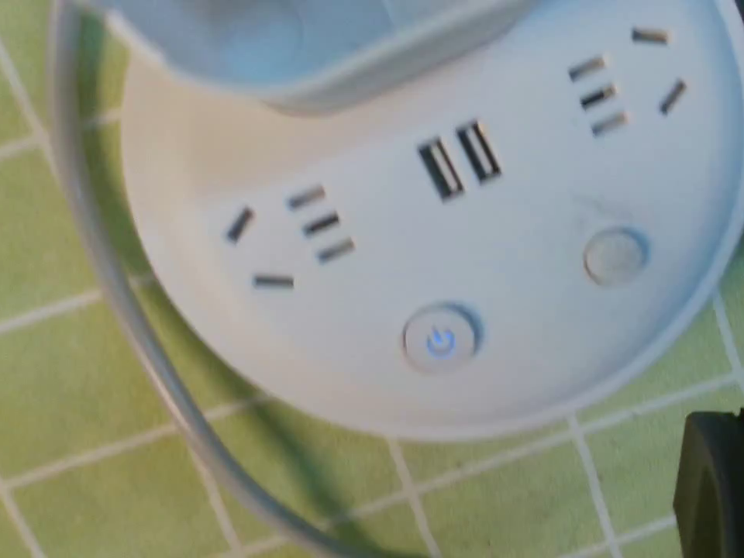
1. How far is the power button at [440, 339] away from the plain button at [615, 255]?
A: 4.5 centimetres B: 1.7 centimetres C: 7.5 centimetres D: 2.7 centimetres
A
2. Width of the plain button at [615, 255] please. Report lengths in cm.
1.5 centimetres.
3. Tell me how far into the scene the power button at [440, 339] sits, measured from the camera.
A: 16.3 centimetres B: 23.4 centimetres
A
